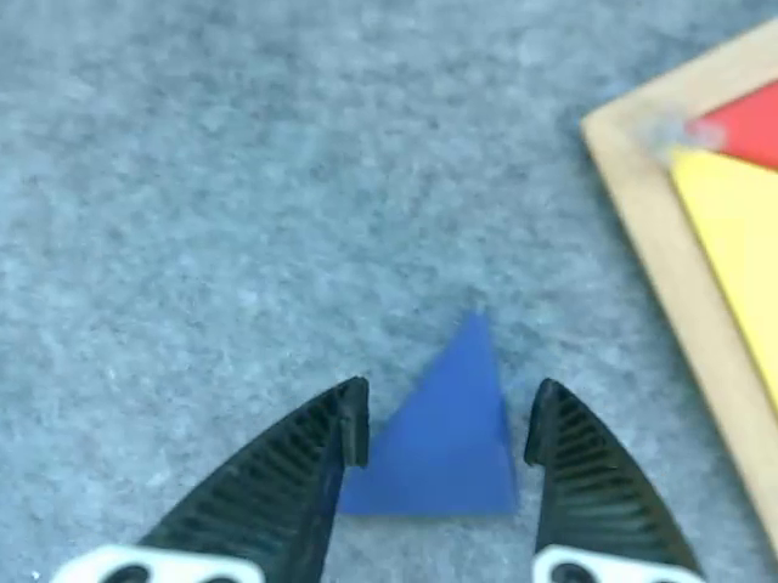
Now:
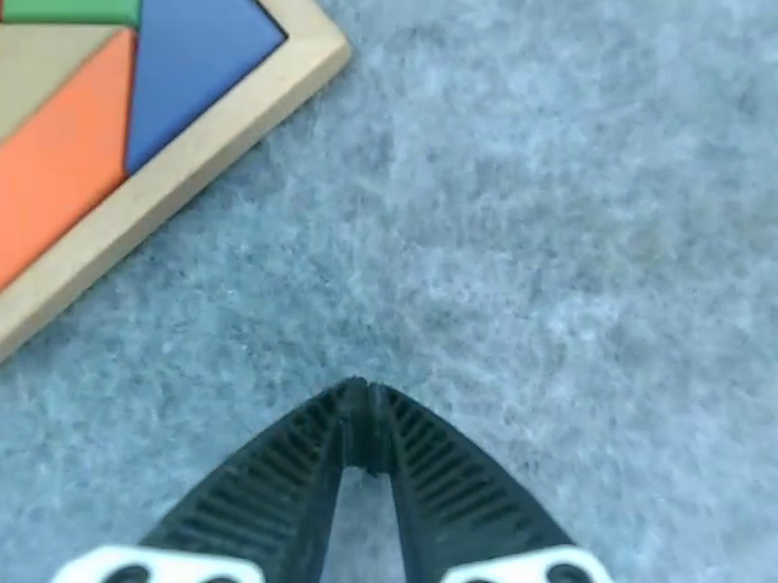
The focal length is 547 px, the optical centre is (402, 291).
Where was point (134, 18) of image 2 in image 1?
out of view
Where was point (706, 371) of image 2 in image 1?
out of view
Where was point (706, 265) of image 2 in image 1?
out of view
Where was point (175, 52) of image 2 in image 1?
out of view
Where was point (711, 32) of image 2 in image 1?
out of view
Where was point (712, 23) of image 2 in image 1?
out of view
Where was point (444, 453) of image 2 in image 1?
on the gripper
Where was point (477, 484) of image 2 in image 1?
on the gripper
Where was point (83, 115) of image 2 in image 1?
out of view
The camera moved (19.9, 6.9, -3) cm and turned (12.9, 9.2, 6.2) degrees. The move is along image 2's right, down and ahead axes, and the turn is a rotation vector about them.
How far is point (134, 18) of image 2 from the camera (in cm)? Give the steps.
Match in image 1: out of view, so can't triangulate
Estimated depth: about 12.7 cm
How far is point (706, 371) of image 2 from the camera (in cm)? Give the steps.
Match in image 1: out of view, so can't triangulate
Estimated depth: about 12.0 cm
